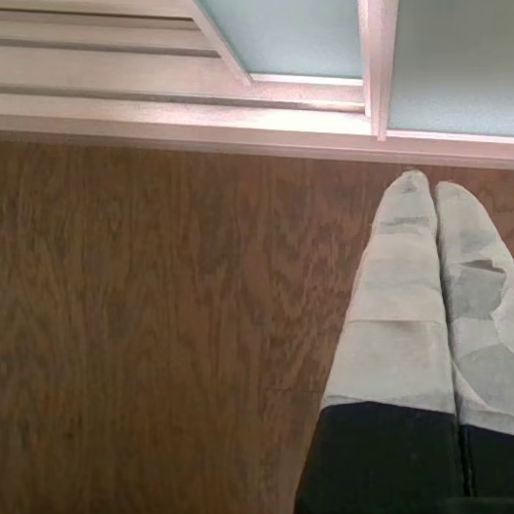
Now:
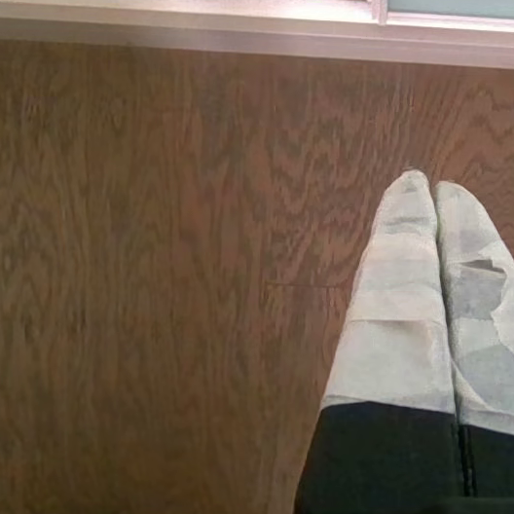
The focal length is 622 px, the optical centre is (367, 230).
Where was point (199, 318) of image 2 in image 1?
[197, 425]
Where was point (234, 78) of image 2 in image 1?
[232, 181]
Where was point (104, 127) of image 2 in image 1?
[101, 230]
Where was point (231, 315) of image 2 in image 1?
[229, 422]
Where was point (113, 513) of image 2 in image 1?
out of view
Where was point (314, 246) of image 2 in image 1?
[314, 352]
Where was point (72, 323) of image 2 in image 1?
[69, 430]
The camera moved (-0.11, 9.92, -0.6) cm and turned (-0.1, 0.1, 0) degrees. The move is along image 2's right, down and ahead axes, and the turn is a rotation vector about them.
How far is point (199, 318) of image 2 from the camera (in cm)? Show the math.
In image 1: (197, 425)
Lens distortion: small
Without the rotation = (197, 425) rotated by (0.1, -0.1, 0) degrees = (196, 424)
Parallax in y = 424 − 318 = 106 px
Pixels from centre = 424 − 230 = 194 px
Depth = (focal length × move down − pixels from centre × move ahead) ÷ parallax = (622 × 9.92 − 194 × (-0.6)) ÷ 106 = (6170.24 − (-116.4)) ÷ 106 = 6286.64 ÷ 106 = 59.3 cm
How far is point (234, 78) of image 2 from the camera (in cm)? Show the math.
In image 1: (232, 181)
Lens distortion: small
Without the rotation = (232, 181) rotated by (0.1, -0.1, 0) degrees = (231, 180)
Parallax in y = 180 − 78 = 102 px
Pixels from centre = 180 − 230 = -50 px
Depth = (focal length × move down − pixels from centre × move ahead) ÷ parallax = (622 × 9.92 − (-50) × (-0.6)) ÷ 102 = (6170.24 − 30) ÷ 102 = 6140.24 ÷ 102 = 60.2 cm
